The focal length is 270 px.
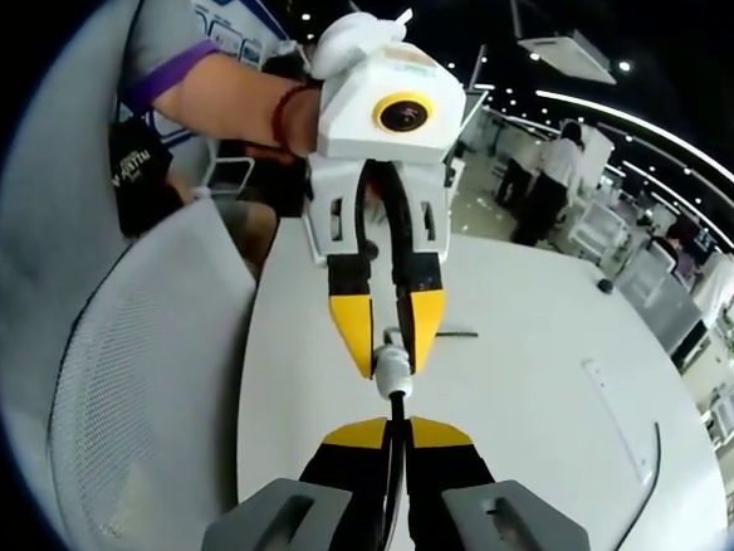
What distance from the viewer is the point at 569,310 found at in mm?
513

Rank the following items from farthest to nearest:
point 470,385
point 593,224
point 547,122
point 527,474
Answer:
point 547,122 > point 593,224 > point 470,385 > point 527,474

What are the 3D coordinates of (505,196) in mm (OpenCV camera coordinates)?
(2185, -1289, 3727)

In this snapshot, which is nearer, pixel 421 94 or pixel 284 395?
pixel 421 94

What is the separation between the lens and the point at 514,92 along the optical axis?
3940mm

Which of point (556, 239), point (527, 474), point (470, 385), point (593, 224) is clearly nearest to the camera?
point (527, 474)

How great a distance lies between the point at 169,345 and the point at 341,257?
214 millimetres

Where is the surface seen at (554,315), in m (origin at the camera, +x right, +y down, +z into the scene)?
(0.415, 0.083, 0.482)

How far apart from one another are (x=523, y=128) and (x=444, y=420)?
5.64 metres

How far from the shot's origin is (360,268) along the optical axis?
143 mm

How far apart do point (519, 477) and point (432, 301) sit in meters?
0.27

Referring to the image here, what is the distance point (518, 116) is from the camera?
4.14 m

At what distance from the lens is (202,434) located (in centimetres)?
20.2

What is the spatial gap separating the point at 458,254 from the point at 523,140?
5.04 meters

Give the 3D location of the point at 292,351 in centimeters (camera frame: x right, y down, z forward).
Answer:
(-9.6, 9.5, 31.9)

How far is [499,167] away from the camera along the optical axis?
4174 mm

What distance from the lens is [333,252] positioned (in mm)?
142

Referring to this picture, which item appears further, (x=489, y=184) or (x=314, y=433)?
(x=489, y=184)

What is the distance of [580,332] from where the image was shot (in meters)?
0.45

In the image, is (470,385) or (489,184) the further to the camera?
(489,184)

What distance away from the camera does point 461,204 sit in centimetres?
342.3

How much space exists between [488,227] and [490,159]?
2.43m

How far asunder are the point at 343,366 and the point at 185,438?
0.683ft
